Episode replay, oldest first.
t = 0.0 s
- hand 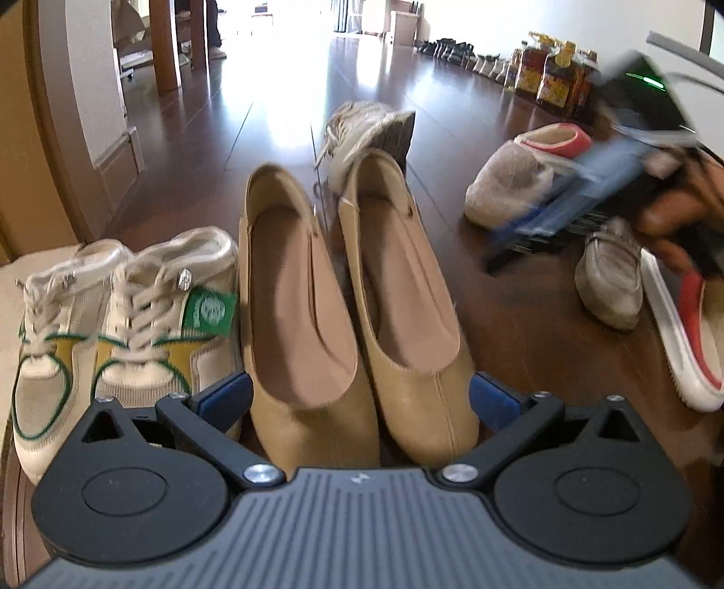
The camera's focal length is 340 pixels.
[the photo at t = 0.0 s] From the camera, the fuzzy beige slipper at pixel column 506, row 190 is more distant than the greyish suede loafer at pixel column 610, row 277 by 9.5 cm.
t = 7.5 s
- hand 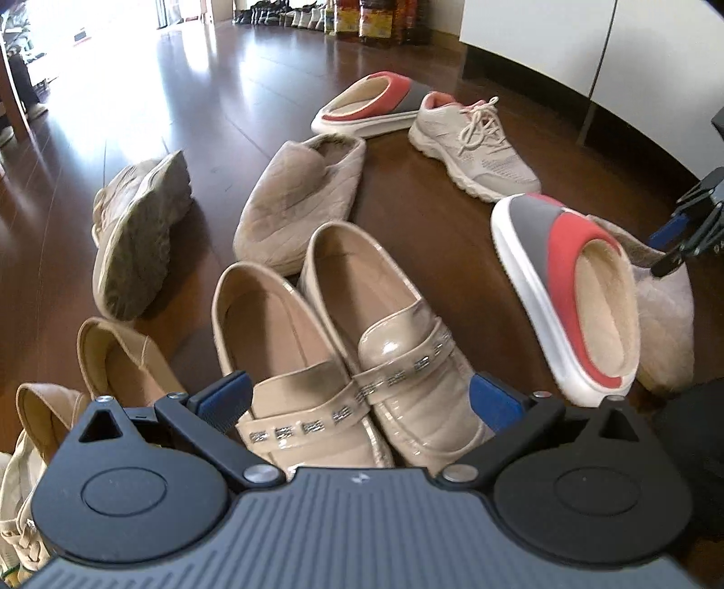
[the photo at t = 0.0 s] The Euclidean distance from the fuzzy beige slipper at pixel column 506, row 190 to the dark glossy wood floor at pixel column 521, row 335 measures 20.0 cm.
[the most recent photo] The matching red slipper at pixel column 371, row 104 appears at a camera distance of 48.1 cm.
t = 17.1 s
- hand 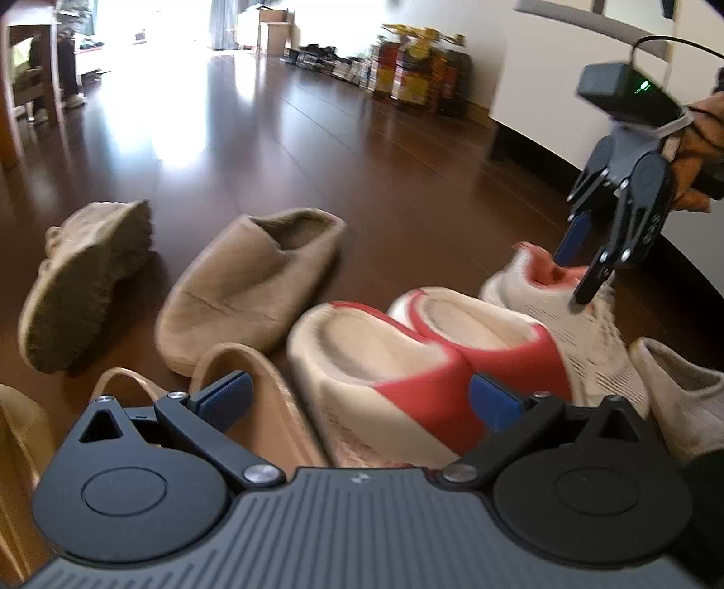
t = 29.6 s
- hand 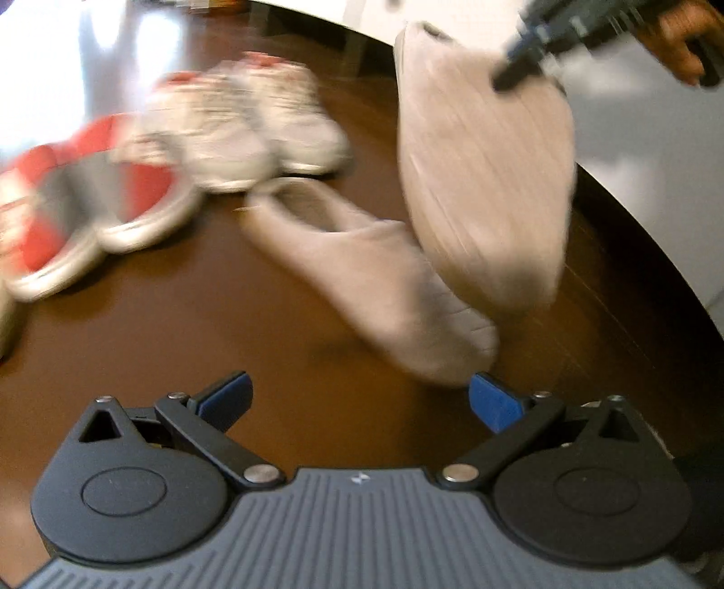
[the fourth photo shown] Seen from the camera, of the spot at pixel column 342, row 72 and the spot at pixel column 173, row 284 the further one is the spot at pixel column 342, row 72.
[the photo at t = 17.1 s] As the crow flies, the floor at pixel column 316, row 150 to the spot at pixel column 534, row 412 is 70.7 cm.
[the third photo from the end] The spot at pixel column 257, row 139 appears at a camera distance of 52.4 cm.
